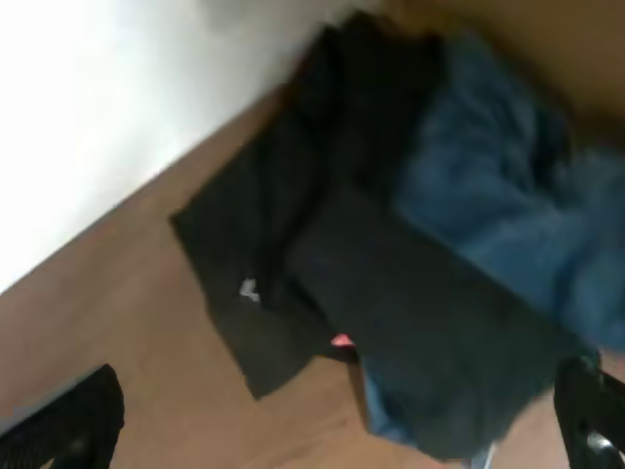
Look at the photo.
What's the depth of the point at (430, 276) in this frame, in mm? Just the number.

361

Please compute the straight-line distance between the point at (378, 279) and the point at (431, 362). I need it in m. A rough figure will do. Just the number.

0.08

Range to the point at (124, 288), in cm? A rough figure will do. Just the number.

55

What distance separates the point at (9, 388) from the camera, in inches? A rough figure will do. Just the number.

21

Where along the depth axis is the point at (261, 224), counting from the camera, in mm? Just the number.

463

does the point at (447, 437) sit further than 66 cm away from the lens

No

